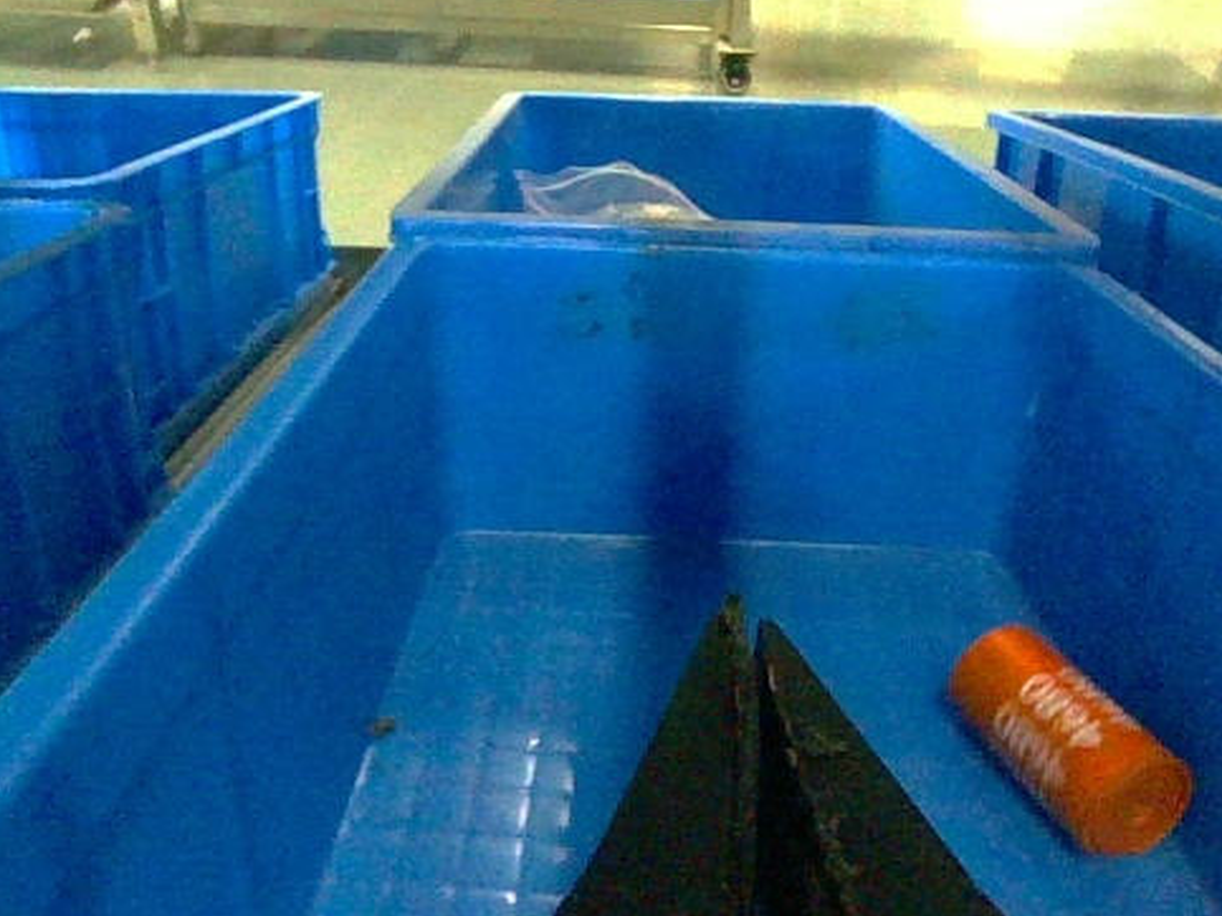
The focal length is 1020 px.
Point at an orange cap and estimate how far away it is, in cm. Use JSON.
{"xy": [1073, 740], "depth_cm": 34.9}
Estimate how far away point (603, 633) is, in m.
0.46
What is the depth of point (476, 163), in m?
0.65
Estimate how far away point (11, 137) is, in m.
0.94
